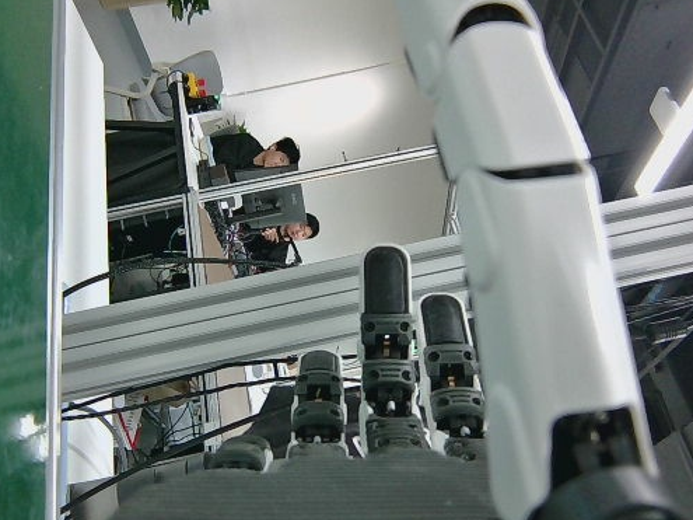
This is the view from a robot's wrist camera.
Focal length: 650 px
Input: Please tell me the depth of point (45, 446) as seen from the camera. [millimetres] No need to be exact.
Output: 297
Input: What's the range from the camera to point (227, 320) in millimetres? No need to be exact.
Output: 480
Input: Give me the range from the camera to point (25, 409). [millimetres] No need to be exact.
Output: 283
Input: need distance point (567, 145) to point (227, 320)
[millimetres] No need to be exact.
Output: 416
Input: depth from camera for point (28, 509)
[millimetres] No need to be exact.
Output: 268
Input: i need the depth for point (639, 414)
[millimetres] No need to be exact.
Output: 77
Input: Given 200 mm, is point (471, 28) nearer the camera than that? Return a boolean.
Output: true
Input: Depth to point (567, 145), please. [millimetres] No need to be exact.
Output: 85
